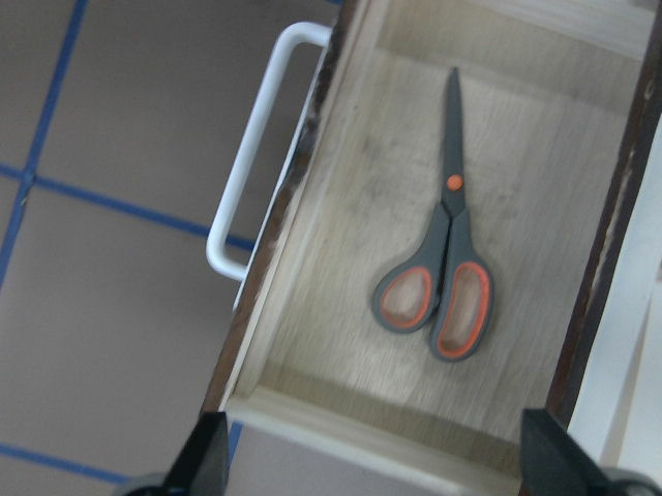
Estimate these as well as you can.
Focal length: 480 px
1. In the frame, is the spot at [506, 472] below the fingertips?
Yes
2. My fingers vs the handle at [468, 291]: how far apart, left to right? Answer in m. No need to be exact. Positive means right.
+0.08
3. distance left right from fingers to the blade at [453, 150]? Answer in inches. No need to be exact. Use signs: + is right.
+3
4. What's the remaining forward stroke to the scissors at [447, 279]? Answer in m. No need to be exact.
0.15
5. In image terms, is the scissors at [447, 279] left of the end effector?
No
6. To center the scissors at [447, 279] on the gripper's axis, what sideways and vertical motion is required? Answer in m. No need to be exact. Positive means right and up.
(+0.06, +0.02)
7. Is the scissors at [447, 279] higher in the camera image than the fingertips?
Yes
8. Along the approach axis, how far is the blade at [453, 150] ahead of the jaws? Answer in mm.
170
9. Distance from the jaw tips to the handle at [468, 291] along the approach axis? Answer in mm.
156
